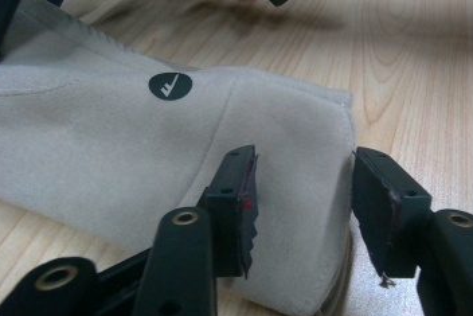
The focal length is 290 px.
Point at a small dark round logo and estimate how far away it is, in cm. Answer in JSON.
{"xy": [169, 85], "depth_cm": 12.0}
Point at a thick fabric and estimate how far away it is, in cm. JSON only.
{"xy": [109, 152], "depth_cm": 10.9}
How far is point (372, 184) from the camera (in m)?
0.08
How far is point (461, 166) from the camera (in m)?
0.13
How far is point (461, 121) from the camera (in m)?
0.14
